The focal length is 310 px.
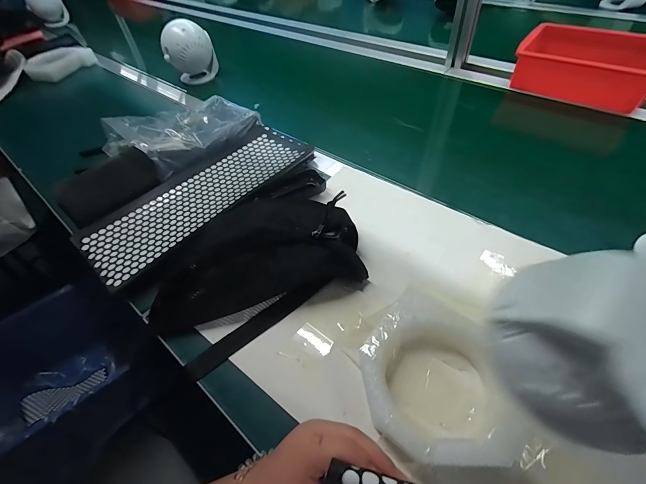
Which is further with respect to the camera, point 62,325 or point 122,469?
point 62,325

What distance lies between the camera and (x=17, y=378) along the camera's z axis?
3.255 ft

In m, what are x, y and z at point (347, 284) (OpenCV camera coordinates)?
(0.030, 0.054, 0.393)

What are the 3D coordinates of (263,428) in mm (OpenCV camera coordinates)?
(-58, 182, 303)

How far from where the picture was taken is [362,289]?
15.42 inches

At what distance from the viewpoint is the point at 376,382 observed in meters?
0.291

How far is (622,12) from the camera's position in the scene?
0.873 meters

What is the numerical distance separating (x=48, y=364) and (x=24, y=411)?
6.03 inches

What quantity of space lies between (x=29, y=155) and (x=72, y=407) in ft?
2.782

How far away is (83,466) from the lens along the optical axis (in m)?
0.835

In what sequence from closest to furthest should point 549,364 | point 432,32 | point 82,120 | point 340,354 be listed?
point 549,364, point 340,354, point 432,32, point 82,120

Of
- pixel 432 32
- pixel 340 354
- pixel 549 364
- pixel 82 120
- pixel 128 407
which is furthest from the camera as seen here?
pixel 82 120

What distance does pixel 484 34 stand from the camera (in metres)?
1.226

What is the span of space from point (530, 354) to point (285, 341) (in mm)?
245

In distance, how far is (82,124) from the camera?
1.110 meters

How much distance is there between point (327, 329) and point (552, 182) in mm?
857

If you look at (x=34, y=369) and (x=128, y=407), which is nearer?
(x=128, y=407)

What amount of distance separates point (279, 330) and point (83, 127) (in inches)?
48.11

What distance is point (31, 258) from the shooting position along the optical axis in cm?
129.8

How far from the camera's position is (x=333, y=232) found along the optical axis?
0.392 metres

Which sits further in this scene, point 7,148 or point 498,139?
point 7,148

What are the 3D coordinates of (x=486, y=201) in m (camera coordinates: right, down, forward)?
(0.524, -0.130, 1.000)

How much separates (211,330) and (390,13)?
1.180 m
